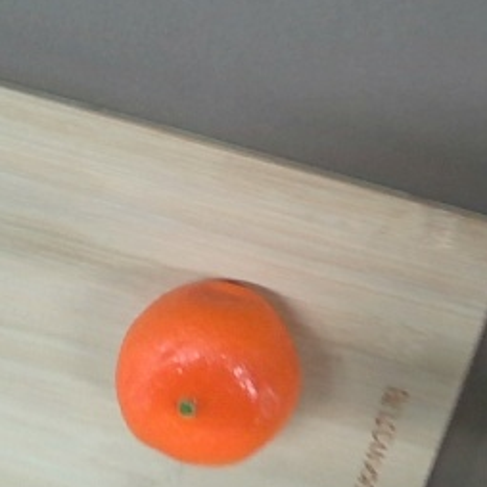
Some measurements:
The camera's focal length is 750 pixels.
Measured side to side, is the orange located at [209, 365] larger than 200 mm?
no
